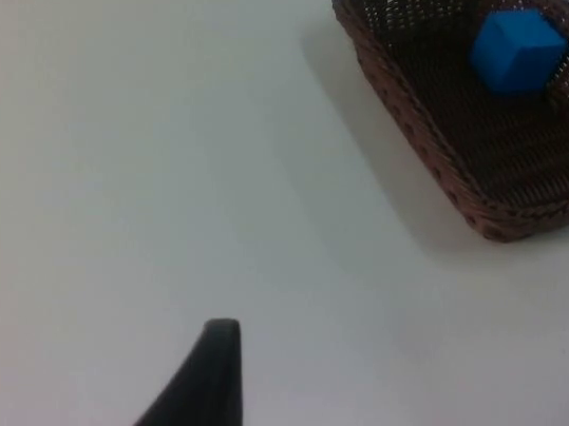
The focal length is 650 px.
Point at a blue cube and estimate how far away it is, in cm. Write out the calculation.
Location: (518, 49)
Edge pixels: (493, 92), (540, 11)
Apparent size = sqrt((540 - 493)^2 + (92 - 11)^2) = 94 px
True size ≈ 7.8 cm
Depth = focal length * true size / apparent size = 650 * 7.8 / 94 = 53.9 cm
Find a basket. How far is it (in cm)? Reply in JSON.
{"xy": [392, 78], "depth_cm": 50.4}
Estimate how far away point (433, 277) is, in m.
0.462
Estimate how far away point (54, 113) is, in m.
0.568
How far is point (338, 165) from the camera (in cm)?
53.2
